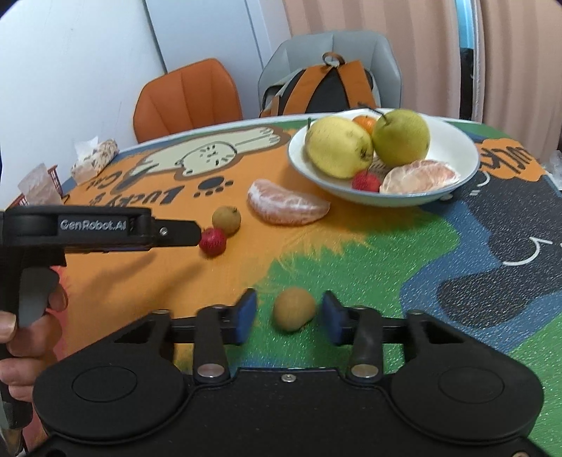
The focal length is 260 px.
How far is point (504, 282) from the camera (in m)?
0.14
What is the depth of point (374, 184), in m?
0.22
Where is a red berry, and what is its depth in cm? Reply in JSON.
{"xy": [213, 238], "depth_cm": 21.9}
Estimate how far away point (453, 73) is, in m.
1.03
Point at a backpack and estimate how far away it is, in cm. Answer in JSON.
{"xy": [334, 86], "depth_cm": 62.8}
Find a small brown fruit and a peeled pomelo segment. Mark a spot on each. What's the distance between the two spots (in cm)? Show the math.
Small brown fruit: pixel (295, 305), depth ≈ 14.9 cm
Peeled pomelo segment: pixel (278, 205), depth ≈ 22.9 cm
Gap across the image ≈ 6.7 cm
Depth gap = 22.9 − 14.9 = 8.0 cm
Straight-line distance = √(gap across the image² + depth gap²) = √(6.7² + 8.0²) = 10.4 cm
